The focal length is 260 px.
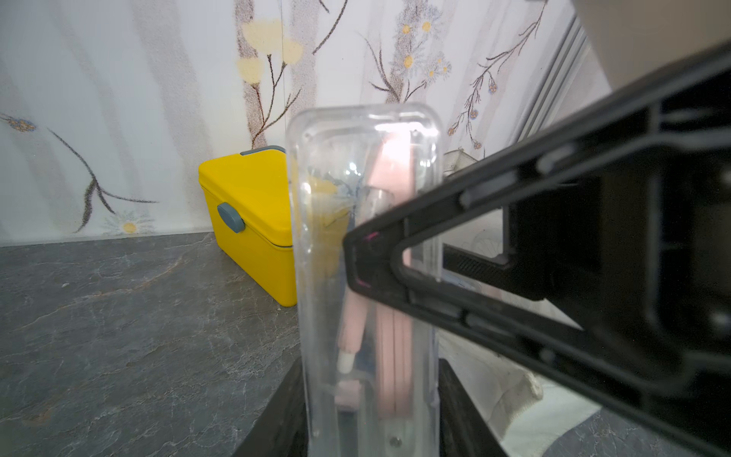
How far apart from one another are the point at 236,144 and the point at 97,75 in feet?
0.607

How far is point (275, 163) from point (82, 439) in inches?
13.86

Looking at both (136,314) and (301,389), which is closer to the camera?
(301,389)

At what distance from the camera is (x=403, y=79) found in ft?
1.666

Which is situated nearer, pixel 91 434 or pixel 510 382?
pixel 510 382

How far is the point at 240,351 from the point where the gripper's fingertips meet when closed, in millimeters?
314

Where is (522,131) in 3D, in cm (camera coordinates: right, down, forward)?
(39.1, -23.0, 66.4)

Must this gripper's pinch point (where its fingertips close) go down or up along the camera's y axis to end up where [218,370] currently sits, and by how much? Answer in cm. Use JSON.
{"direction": "down", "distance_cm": 11.7}

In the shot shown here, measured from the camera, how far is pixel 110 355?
12.08 inches

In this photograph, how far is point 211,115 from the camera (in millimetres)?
434

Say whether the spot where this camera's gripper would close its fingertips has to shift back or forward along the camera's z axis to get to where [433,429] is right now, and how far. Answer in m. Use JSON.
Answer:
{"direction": "back", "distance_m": 0.023}

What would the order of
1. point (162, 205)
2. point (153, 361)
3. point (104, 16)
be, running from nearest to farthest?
point (153, 361) → point (104, 16) → point (162, 205)

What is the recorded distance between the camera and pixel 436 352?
0.243ft

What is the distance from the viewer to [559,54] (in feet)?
1.848

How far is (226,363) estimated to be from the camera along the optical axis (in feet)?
1.056

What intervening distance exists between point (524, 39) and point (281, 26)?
492mm

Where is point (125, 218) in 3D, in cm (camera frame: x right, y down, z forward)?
(-44.9, -1.2, 46.4)

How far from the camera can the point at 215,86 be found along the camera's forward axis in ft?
1.361

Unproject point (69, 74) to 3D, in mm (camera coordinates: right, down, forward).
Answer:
(-411, -193, 347)

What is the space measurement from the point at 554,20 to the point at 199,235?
825 mm

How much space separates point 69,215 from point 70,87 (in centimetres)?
20.4

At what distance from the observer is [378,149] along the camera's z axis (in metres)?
0.069

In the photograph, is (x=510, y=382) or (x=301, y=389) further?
(x=510, y=382)

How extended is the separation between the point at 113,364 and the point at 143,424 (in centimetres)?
8.5

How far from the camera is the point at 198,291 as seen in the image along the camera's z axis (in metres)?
0.388

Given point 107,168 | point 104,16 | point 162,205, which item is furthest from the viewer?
point 162,205

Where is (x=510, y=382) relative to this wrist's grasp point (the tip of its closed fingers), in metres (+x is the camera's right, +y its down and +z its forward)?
(0.077, 0.032, 0.048)
